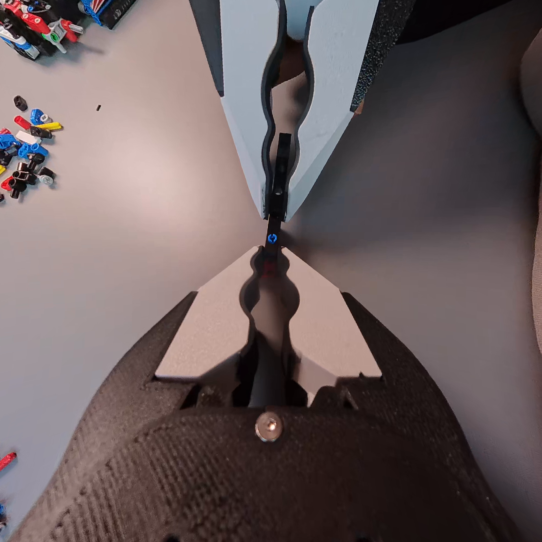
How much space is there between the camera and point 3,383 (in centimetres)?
15.7

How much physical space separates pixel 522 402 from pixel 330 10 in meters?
0.21

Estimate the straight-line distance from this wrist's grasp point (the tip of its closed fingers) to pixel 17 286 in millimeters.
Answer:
196

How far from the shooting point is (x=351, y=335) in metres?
0.08

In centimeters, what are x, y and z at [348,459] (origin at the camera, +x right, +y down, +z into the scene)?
(1.6, 3.8, 4.5)

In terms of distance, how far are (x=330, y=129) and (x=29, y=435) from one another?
0.843 ft

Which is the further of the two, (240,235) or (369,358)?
(240,235)

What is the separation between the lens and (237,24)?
0.10 meters

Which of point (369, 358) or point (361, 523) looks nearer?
point (361, 523)

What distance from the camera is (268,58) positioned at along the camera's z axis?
0.10m

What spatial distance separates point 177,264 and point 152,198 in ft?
0.20

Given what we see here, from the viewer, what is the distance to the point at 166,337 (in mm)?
75

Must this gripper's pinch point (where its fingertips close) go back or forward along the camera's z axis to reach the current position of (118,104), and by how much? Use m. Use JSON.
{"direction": "forward", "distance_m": 0.051}

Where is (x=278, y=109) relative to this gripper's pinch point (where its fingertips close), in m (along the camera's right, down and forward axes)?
(0.006, -0.116, 0.030)

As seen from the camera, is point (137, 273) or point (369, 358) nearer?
point (369, 358)

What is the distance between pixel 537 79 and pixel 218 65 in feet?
0.69

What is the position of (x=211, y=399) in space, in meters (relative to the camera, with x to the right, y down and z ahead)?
(-0.015, 0.033, 0.058)

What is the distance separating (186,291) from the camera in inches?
6.21

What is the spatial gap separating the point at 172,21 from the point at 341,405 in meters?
0.34

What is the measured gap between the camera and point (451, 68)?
6.79 inches

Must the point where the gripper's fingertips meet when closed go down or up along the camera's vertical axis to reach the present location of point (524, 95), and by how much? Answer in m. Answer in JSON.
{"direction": "up", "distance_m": 0.108}

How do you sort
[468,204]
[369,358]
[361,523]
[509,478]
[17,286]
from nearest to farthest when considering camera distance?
1. [361,523]
2. [369,358]
3. [509,478]
4. [468,204]
5. [17,286]

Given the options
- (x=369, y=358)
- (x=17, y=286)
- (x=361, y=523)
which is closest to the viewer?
(x=361, y=523)

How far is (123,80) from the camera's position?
209 mm

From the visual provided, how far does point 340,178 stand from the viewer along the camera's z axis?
164mm

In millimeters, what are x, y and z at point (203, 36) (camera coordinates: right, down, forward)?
(-29, -102, 98)

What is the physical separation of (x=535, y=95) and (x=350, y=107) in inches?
6.07
